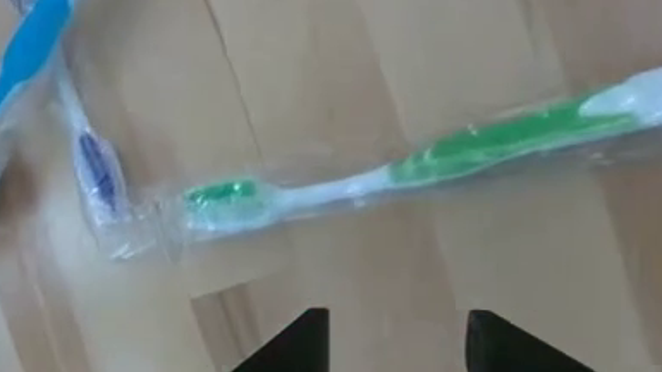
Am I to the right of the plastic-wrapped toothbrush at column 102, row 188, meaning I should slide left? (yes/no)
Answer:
Yes.
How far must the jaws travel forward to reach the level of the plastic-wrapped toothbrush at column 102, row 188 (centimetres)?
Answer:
8.2
